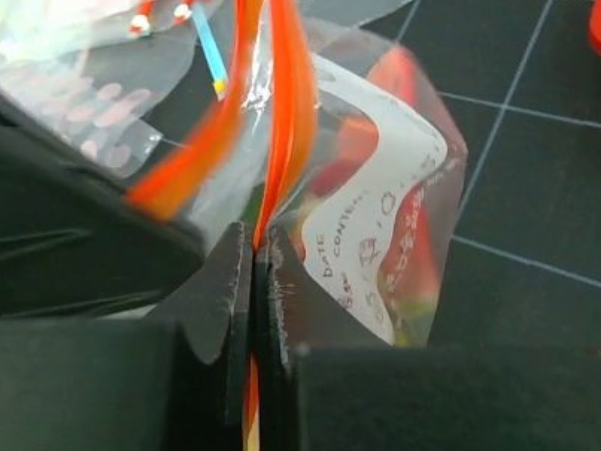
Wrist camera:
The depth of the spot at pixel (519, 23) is 453 millimetres.
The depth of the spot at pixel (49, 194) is 135 millimetres.
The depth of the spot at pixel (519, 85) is 433 millimetres.
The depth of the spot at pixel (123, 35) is 602 millimetres.
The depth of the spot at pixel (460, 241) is 405 millimetres.
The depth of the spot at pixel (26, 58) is 645 millimetres.
